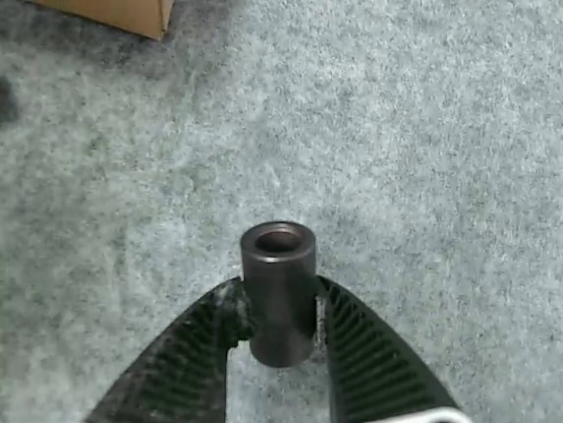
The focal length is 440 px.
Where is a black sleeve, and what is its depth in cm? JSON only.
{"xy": [280, 285], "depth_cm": 11.4}
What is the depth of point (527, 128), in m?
0.200
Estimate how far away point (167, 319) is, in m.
0.147
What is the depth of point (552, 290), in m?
0.187
